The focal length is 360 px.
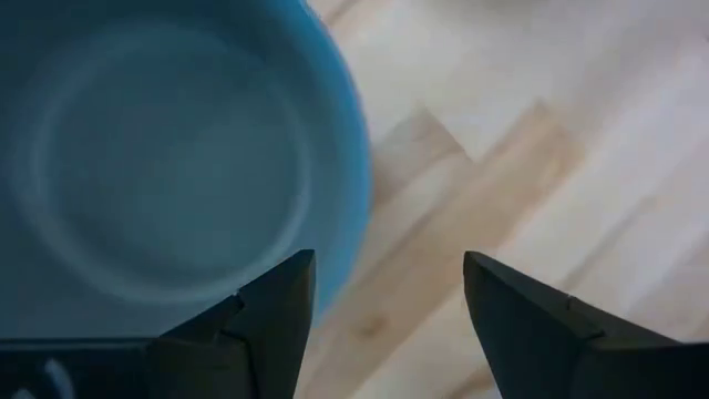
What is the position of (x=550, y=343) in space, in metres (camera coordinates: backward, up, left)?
(-0.065, -0.026, -0.035)

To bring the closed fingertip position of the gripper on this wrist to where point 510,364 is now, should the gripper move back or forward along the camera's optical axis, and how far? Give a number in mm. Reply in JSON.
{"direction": "back", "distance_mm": 30}

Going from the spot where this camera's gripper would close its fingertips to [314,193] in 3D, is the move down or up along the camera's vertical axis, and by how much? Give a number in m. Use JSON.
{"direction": "up", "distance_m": 0.024}

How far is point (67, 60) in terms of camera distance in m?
0.149

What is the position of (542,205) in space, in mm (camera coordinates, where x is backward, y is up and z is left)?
(-201, -1, -104)

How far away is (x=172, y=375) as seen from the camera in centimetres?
3.8

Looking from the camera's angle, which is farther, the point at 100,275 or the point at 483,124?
the point at 483,124

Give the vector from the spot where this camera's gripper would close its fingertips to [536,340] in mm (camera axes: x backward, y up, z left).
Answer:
(40, -8, -25)

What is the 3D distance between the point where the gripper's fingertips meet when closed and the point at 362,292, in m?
0.086

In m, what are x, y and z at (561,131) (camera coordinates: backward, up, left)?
(-0.197, 0.040, -0.112)

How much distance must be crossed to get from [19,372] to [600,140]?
244 mm

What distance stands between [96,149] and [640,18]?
11.20 inches

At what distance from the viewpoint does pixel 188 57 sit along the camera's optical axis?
15.9 cm

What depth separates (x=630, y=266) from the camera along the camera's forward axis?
217 millimetres

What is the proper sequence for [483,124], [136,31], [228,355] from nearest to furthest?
[228,355] < [136,31] < [483,124]

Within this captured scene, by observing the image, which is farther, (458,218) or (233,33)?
(458,218)

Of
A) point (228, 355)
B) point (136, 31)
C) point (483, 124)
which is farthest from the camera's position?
point (483, 124)

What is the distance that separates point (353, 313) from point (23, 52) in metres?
0.185

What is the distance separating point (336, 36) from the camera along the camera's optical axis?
0.170 metres

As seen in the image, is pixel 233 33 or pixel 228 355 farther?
pixel 233 33

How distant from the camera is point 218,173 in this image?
0.555 ft

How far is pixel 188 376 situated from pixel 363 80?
0.158 metres

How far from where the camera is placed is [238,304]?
0.070m

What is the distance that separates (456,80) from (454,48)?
0.052 ft

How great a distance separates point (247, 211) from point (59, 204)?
79 mm

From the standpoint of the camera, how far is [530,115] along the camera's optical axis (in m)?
0.192

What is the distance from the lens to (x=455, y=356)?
20.5 cm
